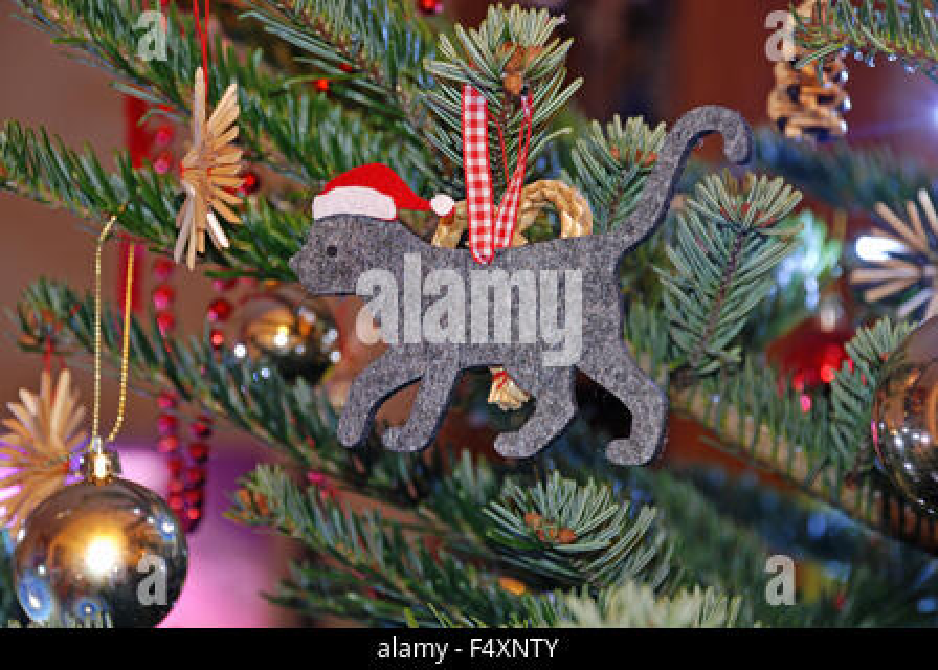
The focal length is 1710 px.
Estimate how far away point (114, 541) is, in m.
0.441
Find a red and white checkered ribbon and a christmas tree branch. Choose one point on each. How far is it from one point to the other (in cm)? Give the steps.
Red and white checkered ribbon: at (480, 179), depth ~ 42.8 cm
Christmas tree branch: at (725, 264), depth ~ 43.3 cm
Offset across the image ~ 6.5 cm
Depth offset = 43.3 - 42.8 = 0.5 cm
Straight-line distance = sqrt(offset across the image**2 + depth offset**2) = sqrt(6.5**2 + 0.5**2) = 6.5 cm
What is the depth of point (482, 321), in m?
0.430
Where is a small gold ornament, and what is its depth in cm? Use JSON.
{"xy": [101, 530], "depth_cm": 44.2}
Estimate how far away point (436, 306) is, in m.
0.434
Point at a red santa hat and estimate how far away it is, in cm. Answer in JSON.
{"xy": [373, 195], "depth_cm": 43.8}
